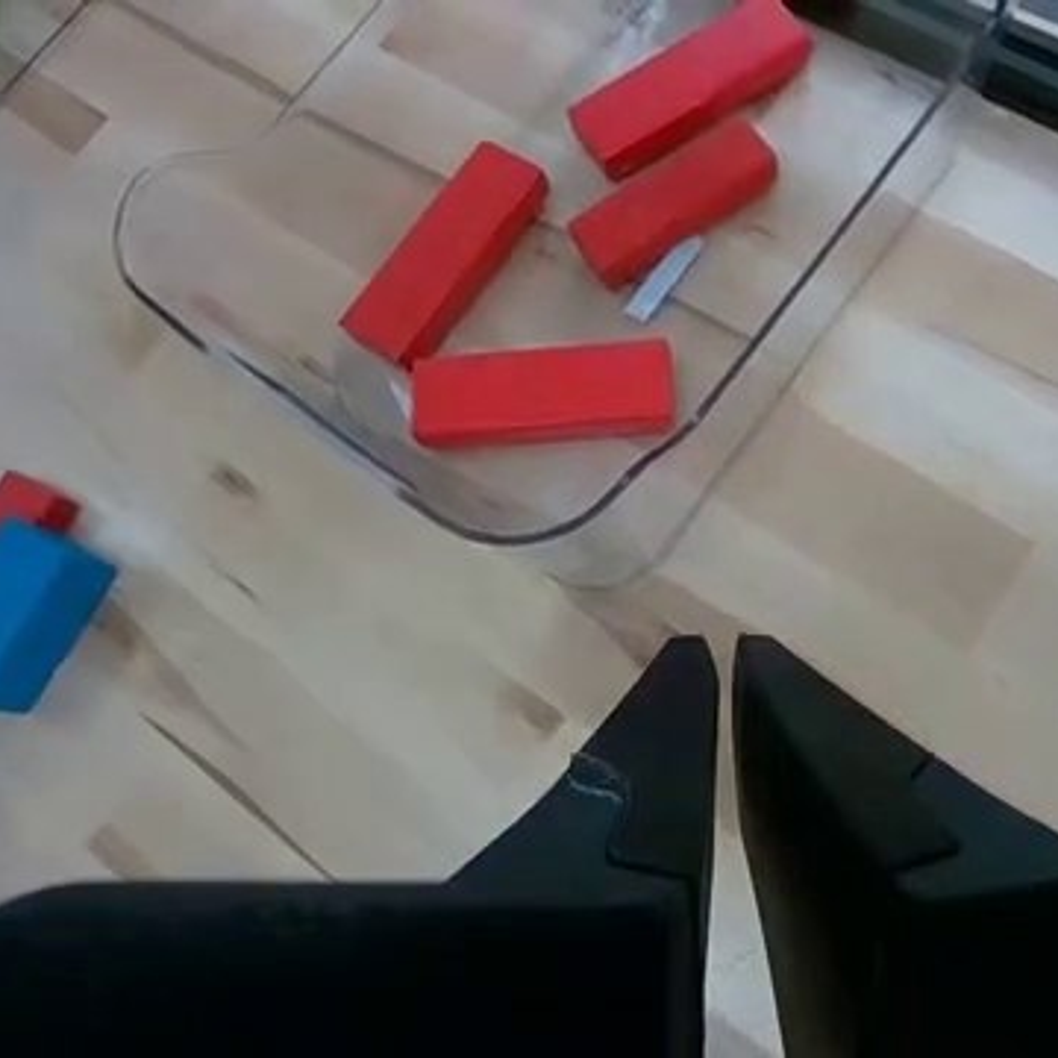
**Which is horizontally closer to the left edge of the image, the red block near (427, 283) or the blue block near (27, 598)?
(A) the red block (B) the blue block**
(B)

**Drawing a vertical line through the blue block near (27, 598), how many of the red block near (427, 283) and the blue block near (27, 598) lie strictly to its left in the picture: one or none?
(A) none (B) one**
(A)

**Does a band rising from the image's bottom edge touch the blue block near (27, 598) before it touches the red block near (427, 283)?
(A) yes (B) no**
(A)

